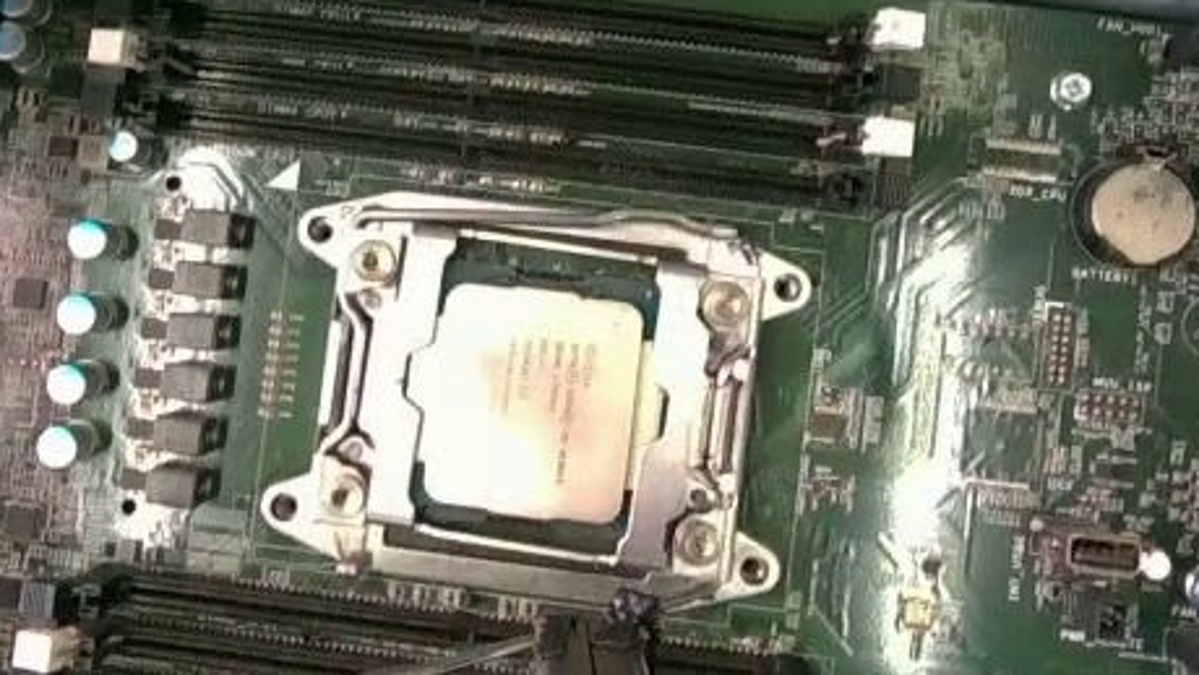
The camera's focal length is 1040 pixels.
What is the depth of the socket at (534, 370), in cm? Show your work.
True span ≈ 7.7 cm
Edge pixels: (513, 591), (551, 210)
Span in the image = √((551 - 513)² + (591 - 210)²) = 383 px
Distance = focal length · true span / span in the image = 1040 · 7.7 / 383 = 20.9 cm
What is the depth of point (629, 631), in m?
0.150
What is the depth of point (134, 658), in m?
0.205
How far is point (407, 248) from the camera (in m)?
0.206
